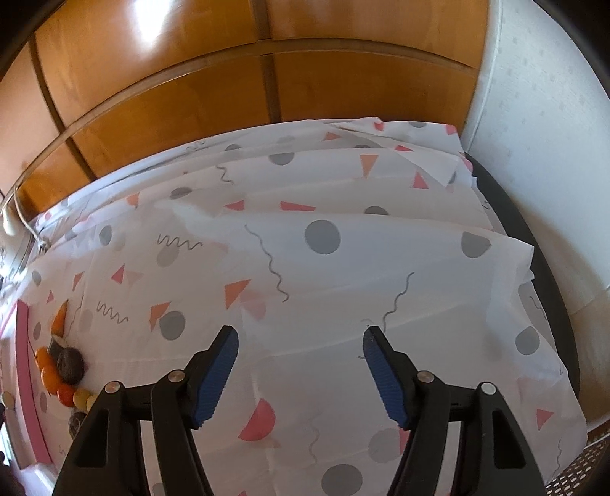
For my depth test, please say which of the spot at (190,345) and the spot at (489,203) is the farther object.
The spot at (489,203) is further.

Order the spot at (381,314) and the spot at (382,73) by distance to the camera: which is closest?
The nearer one is the spot at (381,314).

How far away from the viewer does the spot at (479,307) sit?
Roughly 6.7 in.

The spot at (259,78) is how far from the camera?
It's 10.2 in away.

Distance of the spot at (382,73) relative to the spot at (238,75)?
About 8.7 in.

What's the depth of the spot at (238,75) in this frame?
About 9.8 in.

